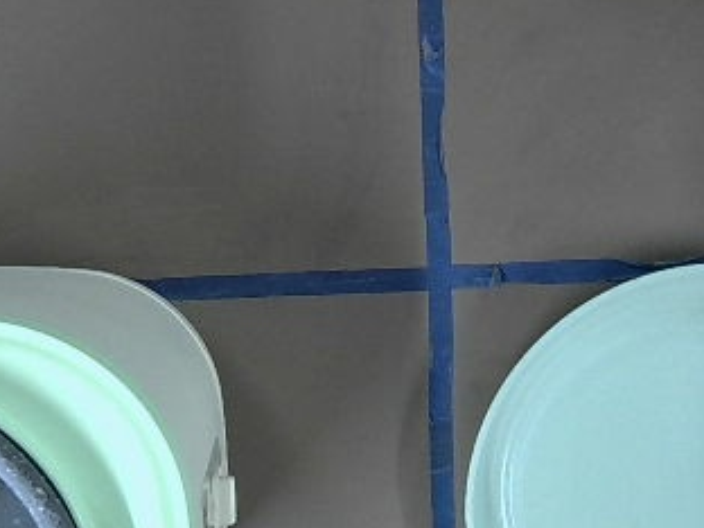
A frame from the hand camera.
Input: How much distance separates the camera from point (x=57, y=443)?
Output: I'd say 10.3 in.
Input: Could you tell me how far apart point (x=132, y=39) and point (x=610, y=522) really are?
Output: It's about 11.3 in.
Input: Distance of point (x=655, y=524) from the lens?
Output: 17.6 in from the camera.
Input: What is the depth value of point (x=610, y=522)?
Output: Somewhere near 17.6 in.
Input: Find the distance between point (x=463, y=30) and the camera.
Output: Estimated at 16.8 in.
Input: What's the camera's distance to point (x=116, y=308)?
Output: It's about 14.2 in away.
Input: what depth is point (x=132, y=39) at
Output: Point (x=132, y=39) sits about 16.8 in away.
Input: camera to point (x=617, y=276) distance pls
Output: 17.4 in from the camera.
